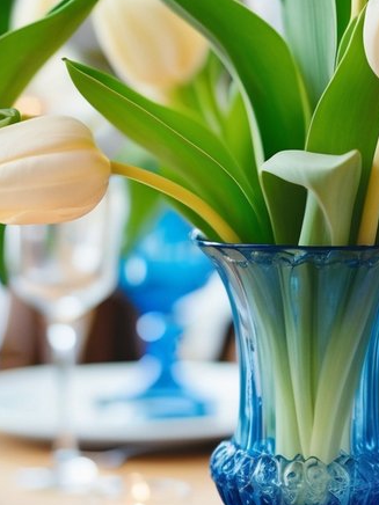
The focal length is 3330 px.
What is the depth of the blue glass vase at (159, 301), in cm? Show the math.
Edges: (168, 210), (160, 417)
Physical size ≈ 13.1 cm
Apparent size = √((168 − 160)² + (417 − 210)²) = 207 px
Depth = focal length × physical size ÷ apparent size = 3330 × 13.1 ÷ 207 = 210.7 cm
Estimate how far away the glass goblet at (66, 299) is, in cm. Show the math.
Edges: (112, 182), (79, 491)
Physical size ≈ 17.3 cm
Apparent size = √((112 − 79)² + (491 − 182)²) = 311 px
Depth = focal length × physical size ÷ apparent size = 3330 × 17.3 ÷ 311 = 185.2 cm
